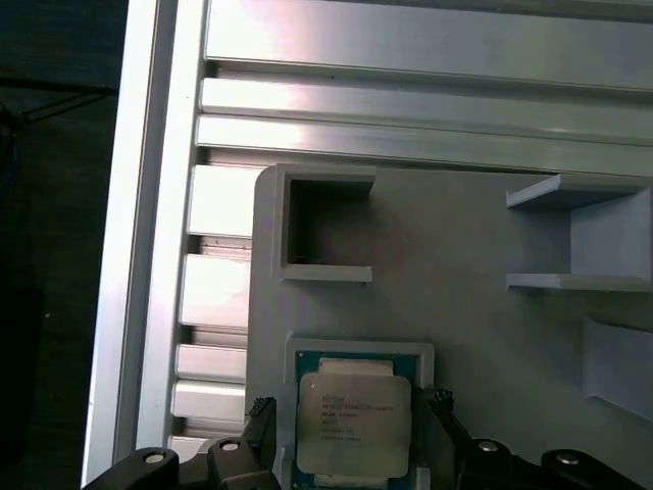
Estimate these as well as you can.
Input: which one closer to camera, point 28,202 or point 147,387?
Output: point 147,387
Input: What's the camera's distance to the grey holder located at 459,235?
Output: approx. 0.17 metres
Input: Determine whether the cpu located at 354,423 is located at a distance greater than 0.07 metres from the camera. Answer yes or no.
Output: yes
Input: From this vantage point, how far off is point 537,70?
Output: approx. 0.18 metres
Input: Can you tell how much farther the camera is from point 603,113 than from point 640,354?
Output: approx. 0.04 metres
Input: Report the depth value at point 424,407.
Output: approx. 0.15 metres
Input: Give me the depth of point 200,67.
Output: approx. 0.18 metres
